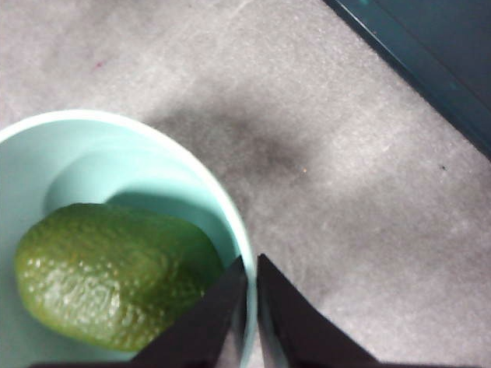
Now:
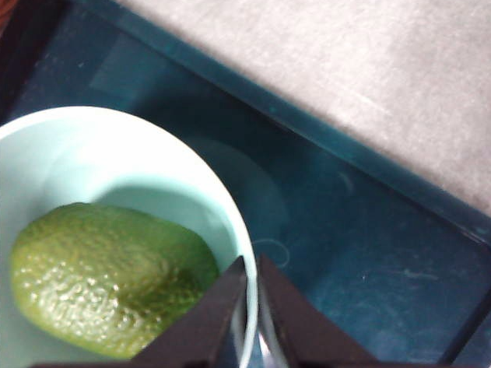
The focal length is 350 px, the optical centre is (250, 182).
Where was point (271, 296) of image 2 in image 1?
on the gripper
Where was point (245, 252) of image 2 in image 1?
moved
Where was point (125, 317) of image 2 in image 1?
moved
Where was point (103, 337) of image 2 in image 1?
moved
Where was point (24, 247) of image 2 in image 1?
moved
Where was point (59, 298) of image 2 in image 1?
moved
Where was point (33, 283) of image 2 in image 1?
moved
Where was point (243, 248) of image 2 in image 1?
moved
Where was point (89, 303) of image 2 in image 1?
moved
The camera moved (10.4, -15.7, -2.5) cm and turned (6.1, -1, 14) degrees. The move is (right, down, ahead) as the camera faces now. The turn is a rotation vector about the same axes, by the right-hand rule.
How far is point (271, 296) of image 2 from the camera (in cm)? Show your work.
Match in image 1: it moves with the camera, so can't triangulate
Estimated depth ~ 9.2 cm
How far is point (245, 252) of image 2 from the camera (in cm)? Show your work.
Match in image 1: it moved, so can't triangulate
Estimated depth ~ 10.6 cm
